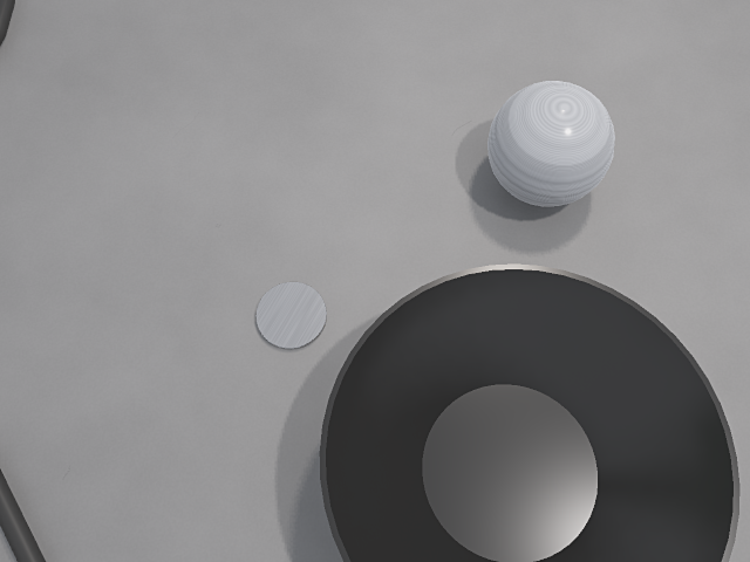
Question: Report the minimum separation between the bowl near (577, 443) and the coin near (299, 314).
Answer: 37 millimeters

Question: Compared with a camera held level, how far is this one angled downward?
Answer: 68 deg

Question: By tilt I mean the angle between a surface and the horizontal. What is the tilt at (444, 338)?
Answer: 45 deg

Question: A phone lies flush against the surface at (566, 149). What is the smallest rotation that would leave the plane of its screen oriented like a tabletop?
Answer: 36 deg

